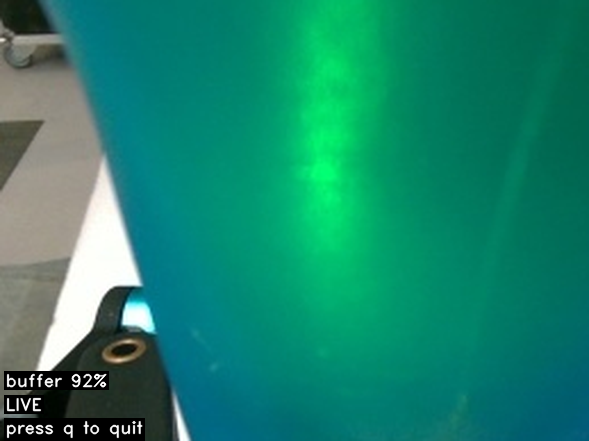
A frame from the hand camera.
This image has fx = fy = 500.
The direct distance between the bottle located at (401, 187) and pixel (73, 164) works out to 1.620 meters.
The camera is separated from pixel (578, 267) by 0.044 meters.
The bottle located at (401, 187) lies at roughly 0.041 meters from the camera.
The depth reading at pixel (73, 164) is 1.507 meters.
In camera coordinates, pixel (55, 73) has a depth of 1.968 meters.
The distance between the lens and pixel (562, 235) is 0.042 meters.
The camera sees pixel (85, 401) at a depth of 0.071 meters.
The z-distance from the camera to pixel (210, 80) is 0.040 meters.
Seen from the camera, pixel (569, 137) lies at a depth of 0.038 meters.
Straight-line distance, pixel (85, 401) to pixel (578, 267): 0.066 meters.
